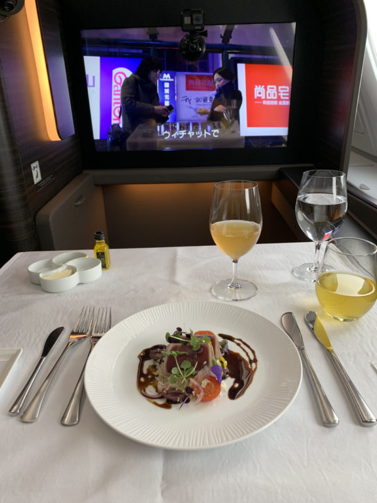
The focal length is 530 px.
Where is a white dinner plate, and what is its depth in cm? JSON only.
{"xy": [192, 417], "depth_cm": 53.7}
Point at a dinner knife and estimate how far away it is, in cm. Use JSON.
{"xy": [310, 373], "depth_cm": 59.4}
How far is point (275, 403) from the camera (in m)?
0.539
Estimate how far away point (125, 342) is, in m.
0.646
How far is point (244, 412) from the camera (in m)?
0.537
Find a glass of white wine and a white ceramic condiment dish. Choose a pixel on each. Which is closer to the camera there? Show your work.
Glass of white wine: pixel (235, 231), depth ≈ 76.0 cm
White ceramic condiment dish: pixel (65, 271), depth ≈ 86.0 cm
Compare the depths: 76.0 < 86.0
Answer: glass of white wine
